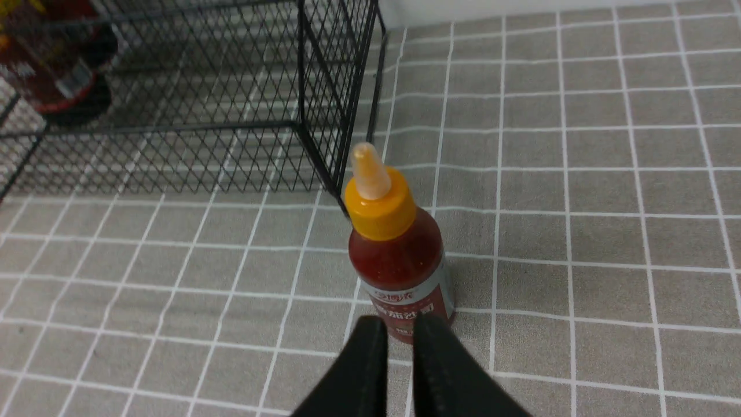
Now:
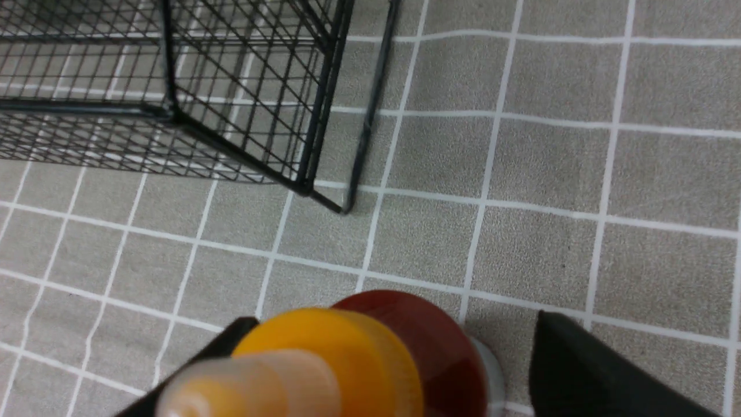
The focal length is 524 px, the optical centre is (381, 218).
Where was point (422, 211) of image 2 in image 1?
hidden
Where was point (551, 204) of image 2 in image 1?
[471, 206]
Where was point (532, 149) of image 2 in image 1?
[458, 181]
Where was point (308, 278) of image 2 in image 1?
[328, 259]
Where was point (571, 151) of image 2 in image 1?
[478, 181]
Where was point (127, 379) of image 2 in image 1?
[197, 336]
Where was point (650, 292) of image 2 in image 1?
[526, 243]
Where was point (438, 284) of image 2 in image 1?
hidden
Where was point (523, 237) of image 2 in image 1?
[457, 224]
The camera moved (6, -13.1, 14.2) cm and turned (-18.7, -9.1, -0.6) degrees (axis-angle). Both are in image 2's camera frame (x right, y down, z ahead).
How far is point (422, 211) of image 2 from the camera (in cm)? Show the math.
Same point in image 1: hidden, so can't triangulate
Depth ≈ 24.6 cm
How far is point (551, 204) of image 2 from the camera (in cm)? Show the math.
Same point in image 1: (471, 206)
Lens distortion: small
Without the rotation = (471, 206) rotated by (18.7, 9.1, 0.6) degrees = (571, 24)
Shift in y = 24 − 204 = -180 px
Pixels from centre = 24 − 218 = -194 px
Depth = (focal length × move down − pixels from centre × move ahead) ÷ shift = (524 × (-13.1) − (-194) × 14.2) ÷ (-180) = (-6864.4 − (-2754.8)) ÷ (-180) = -4109.6 ÷ (-180) = 22.8 cm
